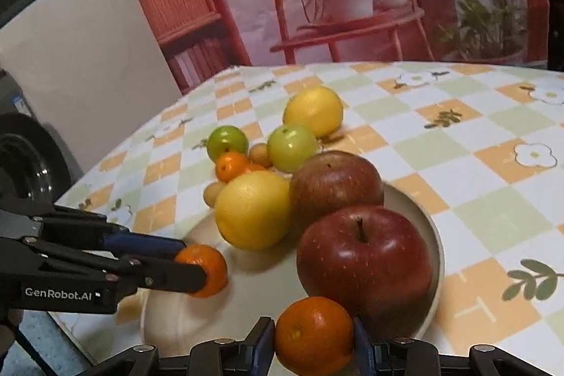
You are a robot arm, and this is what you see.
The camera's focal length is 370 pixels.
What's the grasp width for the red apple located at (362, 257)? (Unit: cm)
Best guess: 6.2 cm.
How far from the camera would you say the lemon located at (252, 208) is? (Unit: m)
I'd estimate 0.245 m.
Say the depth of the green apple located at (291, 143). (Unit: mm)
321 mm or so.
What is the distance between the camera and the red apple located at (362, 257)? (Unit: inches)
Depth: 6.5 in.
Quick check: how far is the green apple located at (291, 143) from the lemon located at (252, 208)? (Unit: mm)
I get 102 mm.
